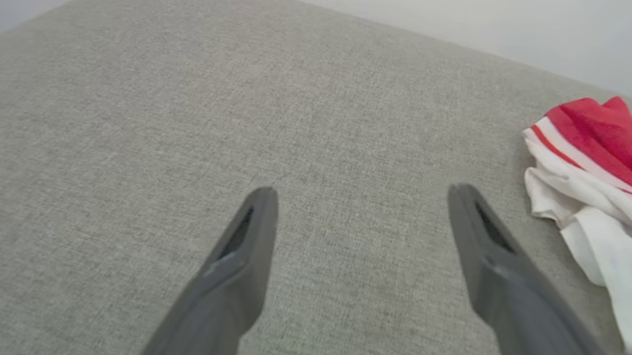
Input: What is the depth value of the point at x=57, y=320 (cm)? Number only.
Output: 16.3
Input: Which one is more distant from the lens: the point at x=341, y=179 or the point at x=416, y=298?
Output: point at x=341, y=179
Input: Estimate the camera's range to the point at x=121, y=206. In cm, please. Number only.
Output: 19.7
